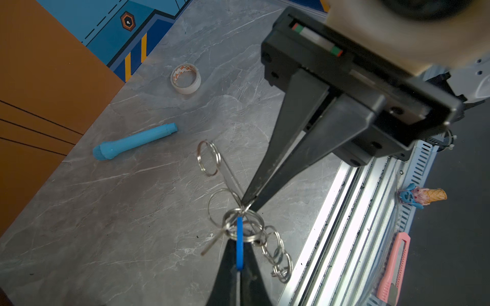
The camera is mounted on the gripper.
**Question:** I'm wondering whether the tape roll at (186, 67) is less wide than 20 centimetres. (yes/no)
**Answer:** yes

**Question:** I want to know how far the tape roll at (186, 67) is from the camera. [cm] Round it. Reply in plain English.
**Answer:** The z-distance from the camera to the tape roll at (186, 67) is 56 centimetres.

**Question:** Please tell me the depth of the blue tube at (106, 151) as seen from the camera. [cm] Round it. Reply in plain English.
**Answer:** In this image, the depth of the blue tube at (106, 151) is roughly 47 centimetres.

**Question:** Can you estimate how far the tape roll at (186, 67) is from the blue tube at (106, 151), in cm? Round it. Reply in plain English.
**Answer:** As the crow flies, the blue tube at (106, 151) to the tape roll at (186, 67) is 33 centimetres.

